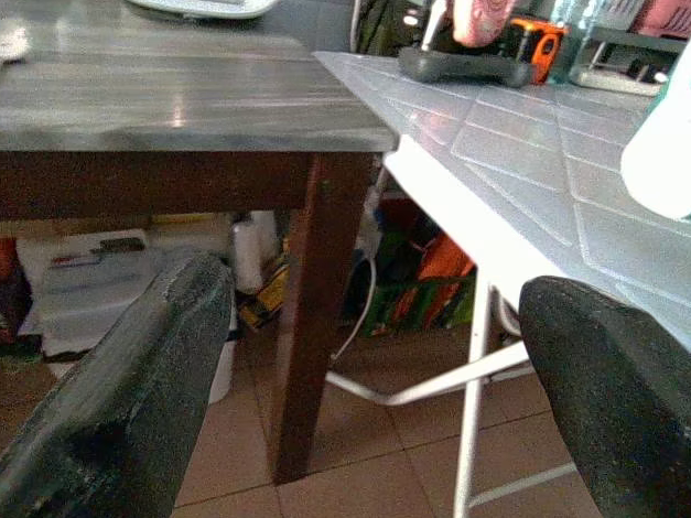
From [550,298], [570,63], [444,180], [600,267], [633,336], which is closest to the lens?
[633,336]

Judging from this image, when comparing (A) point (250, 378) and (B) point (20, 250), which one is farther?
(A) point (250, 378)

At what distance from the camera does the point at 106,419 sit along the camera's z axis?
0.184ft

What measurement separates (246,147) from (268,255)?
0.65 m

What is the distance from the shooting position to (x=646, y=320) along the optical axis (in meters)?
0.07

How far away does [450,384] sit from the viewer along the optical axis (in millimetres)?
674

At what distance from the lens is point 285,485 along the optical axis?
83.5cm

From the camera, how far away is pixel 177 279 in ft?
0.28

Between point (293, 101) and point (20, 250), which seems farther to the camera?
point (20, 250)

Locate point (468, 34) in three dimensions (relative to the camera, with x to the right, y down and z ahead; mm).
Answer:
(182, -332, 652)

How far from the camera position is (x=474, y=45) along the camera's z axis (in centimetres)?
67.5

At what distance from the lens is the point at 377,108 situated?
0.48 metres

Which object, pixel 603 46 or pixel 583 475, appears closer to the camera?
pixel 583 475

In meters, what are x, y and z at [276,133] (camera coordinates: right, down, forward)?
(-0.057, -0.103, 0.366)

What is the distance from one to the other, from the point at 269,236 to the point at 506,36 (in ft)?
1.96

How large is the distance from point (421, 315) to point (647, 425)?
109.4 cm

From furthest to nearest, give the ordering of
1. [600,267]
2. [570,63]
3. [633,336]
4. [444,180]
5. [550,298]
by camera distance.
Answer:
[570,63] → [444,180] → [600,267] → [550,298] → [633,336]

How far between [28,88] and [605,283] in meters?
0.45

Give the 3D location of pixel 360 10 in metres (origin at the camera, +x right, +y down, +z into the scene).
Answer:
(0.031, -0.495, 0.880)

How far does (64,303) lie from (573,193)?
797 millimetres

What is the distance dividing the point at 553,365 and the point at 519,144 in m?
0.41

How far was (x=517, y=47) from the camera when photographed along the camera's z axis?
67.7 centimetres

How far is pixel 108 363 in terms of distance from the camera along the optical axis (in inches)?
2.52
